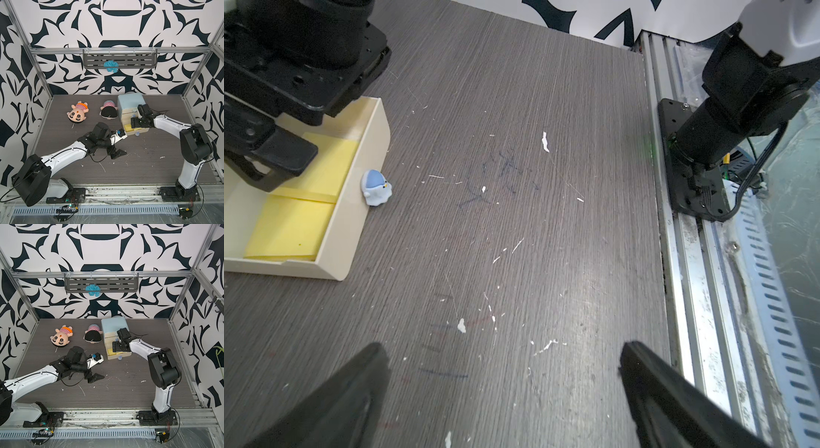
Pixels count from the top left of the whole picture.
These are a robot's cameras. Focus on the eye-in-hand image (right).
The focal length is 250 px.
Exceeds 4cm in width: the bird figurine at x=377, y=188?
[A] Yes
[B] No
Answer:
[B]
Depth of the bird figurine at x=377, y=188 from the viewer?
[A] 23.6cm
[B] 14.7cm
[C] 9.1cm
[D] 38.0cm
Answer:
[A]
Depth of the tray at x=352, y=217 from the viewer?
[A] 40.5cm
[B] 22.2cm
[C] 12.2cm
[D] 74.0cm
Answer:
[B]
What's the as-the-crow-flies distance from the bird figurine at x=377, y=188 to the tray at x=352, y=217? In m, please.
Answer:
0.032m.
